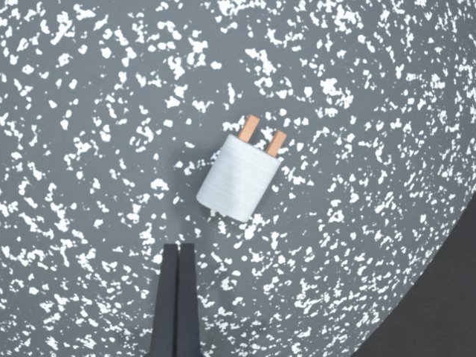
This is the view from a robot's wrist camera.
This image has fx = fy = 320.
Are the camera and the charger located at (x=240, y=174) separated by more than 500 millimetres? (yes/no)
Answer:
No
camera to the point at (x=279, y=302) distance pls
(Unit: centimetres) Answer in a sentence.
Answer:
The point at (x=279, y=302) has a depth from the camera of 26.8 centimetres.
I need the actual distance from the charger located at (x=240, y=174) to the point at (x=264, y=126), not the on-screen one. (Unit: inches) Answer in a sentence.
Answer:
The distance separating the charger located at (x=240, y=174) and the point at (x=264, y=126) is roughly 1.5 inches.
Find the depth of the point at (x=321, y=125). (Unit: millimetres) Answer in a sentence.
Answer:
From the lens, the point at (x=321, y=125) is about 224 millimetres away.
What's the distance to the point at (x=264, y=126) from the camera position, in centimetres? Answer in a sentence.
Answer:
In this image, the depth of the point at (x=264, y=126) is roughly 21.3 centimetres.
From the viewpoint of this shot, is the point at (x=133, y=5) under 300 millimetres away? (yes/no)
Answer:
Yes
